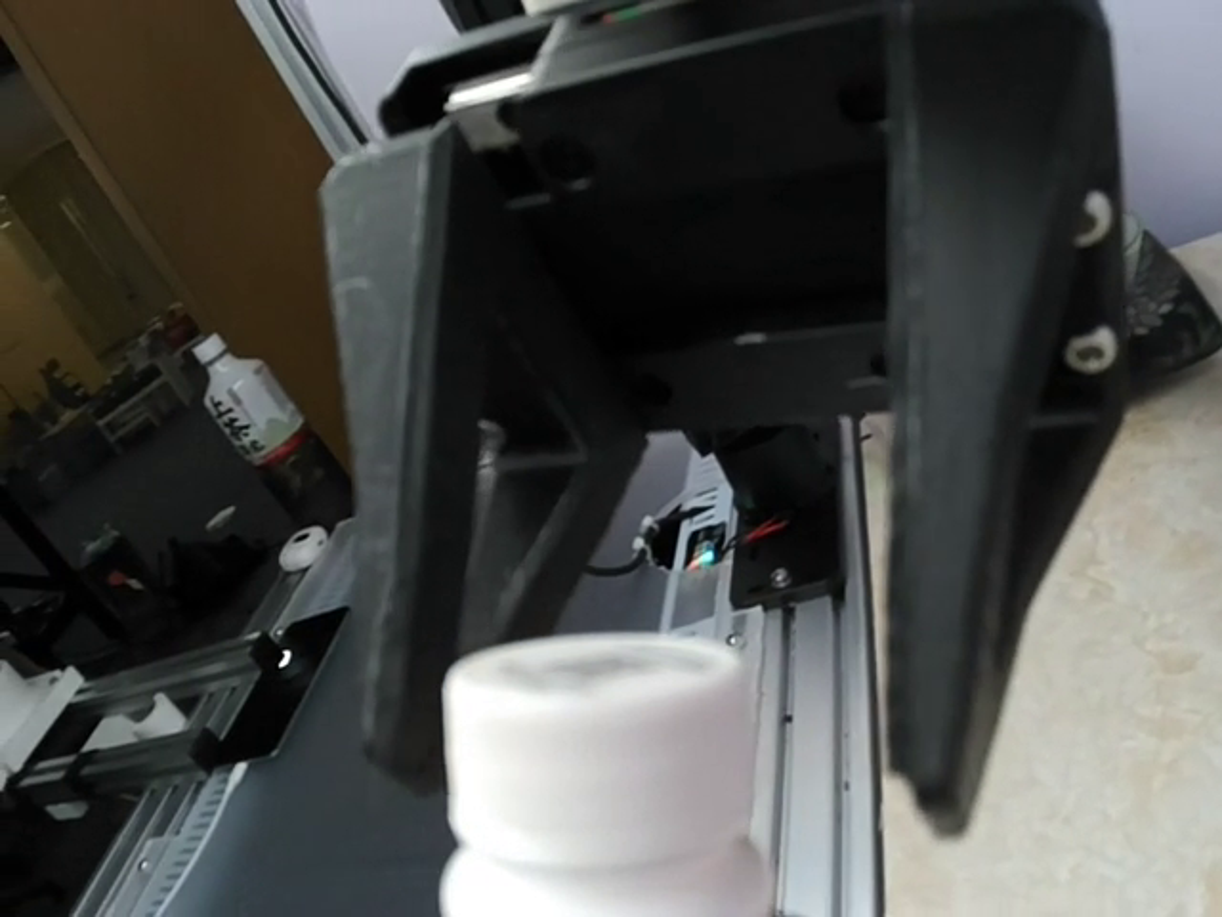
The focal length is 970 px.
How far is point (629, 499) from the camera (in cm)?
74.6
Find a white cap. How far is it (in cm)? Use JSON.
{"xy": [600, 749], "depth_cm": 6.6}
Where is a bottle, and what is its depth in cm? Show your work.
Location: (249, 402)
Opposite edges: (203, 343), (336, 522)
Size in the image = √((336 − 203)² + (522 − 343)²) = 223 px
Physical size ≈ 22.6 cm
Depth = focal length × physical size ÷ size in the image = 970 × 22.6 ÷ 223 = 98.3 cm
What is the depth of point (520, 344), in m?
0.131
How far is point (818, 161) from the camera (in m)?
0.112
